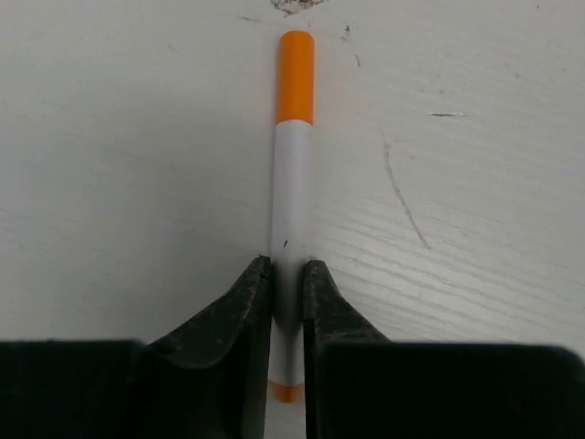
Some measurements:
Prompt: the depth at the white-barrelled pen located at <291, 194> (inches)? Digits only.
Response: 5.7

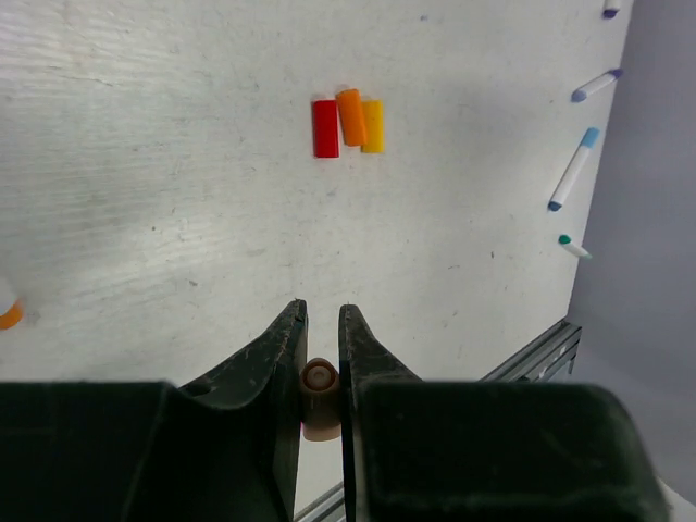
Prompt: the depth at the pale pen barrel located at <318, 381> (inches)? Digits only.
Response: 4.9

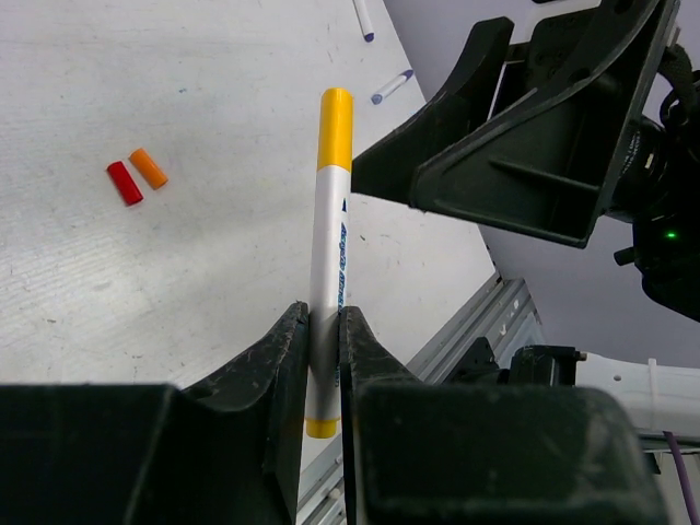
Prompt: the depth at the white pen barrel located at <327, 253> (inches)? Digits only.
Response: 5.7

